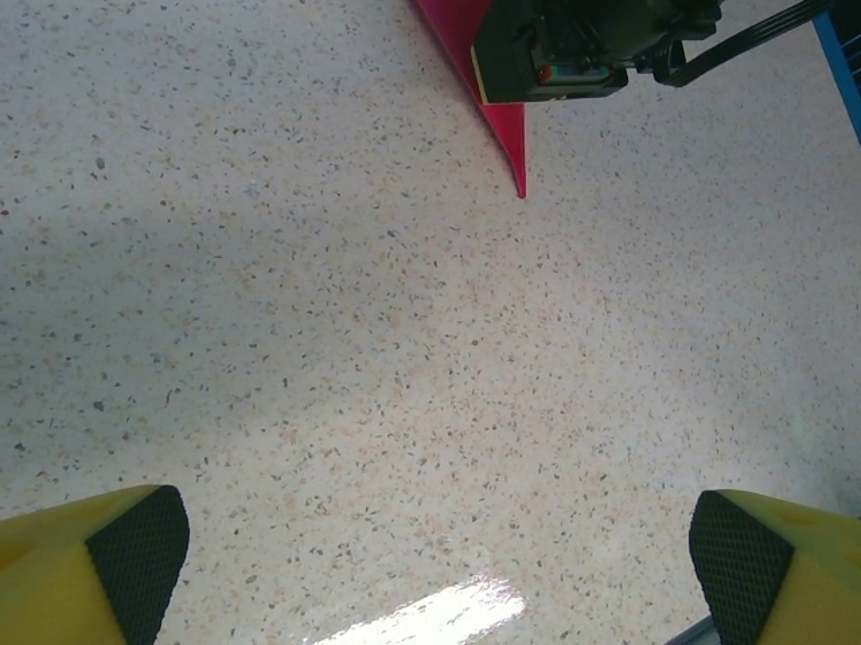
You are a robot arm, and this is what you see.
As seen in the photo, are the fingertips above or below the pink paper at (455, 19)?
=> below
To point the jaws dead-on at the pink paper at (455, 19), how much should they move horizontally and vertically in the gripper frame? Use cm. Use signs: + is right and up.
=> (0.9, 9.4)
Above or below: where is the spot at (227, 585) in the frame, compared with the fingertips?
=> below
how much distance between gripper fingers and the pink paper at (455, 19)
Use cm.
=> 32.4
